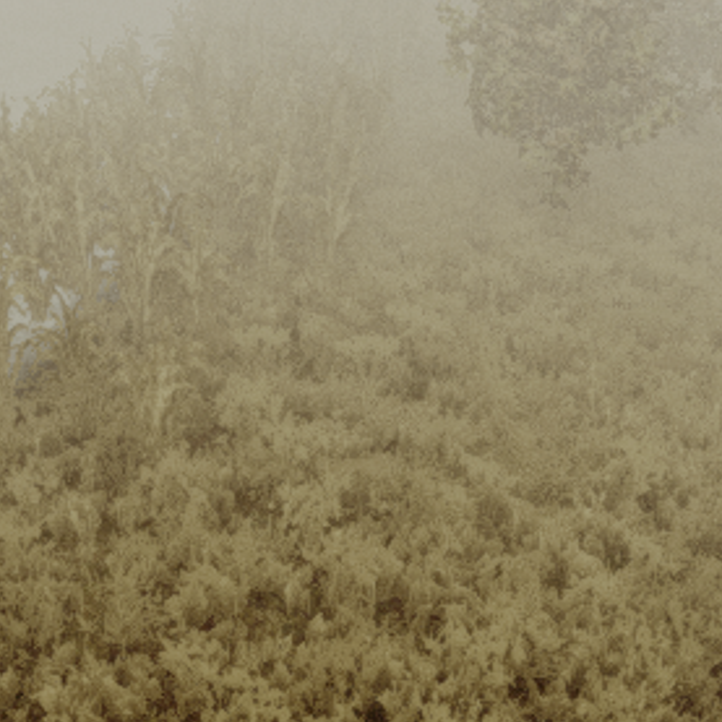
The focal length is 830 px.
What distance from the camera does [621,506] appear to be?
269 inches

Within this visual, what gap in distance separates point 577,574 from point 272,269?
184 inches

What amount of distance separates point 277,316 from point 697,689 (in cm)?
528

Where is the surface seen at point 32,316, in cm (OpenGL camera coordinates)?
(-375, 51, -909)

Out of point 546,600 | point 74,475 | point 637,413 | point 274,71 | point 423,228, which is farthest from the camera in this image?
point 274,71

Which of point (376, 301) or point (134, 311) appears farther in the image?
point (376, 301)

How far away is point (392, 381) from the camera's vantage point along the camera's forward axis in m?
8.50

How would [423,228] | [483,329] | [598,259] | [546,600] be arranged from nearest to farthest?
[546,600], [483,329], [598,259], [423,228]

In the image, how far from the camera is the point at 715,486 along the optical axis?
23.7 ft

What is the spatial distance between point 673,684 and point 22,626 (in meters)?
3.97

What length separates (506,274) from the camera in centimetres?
981

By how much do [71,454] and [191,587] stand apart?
2020 mm

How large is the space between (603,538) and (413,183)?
7.52 metres

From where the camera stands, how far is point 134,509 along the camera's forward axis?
20.9ft

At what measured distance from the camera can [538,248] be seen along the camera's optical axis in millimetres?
10326

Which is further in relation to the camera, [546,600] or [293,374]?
[293,374]

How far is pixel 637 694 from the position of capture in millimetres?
5142

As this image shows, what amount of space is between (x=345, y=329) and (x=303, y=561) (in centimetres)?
279

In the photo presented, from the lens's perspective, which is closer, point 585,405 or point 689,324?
point 585,405

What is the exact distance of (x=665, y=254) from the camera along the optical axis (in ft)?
34.3

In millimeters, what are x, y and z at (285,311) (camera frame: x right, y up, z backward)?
(-870, 552, -9093)

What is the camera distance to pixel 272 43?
1559 cm

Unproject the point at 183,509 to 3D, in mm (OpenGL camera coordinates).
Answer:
(-1410, -1154, -6416)
